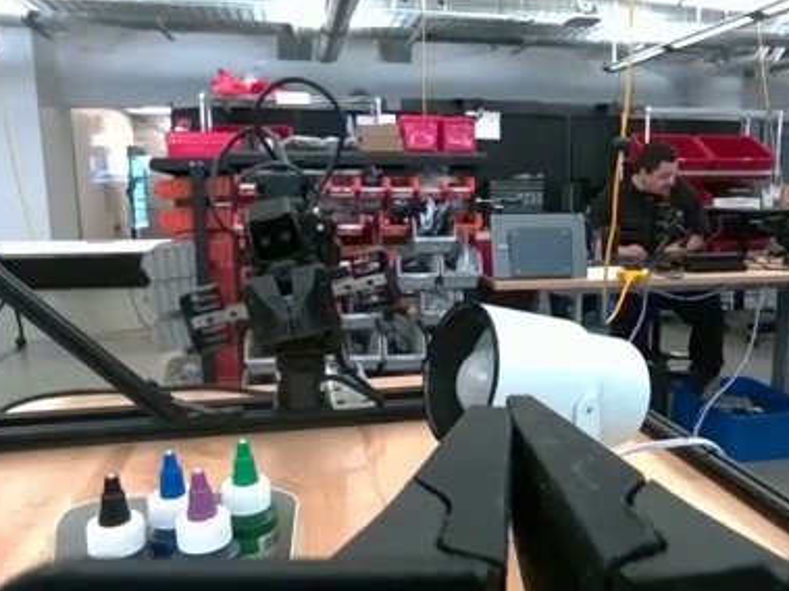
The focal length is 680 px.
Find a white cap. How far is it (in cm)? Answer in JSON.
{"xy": [202, 533], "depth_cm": 33.6}
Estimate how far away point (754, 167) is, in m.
3.998
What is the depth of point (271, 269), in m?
0.583
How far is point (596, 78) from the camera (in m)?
5.205
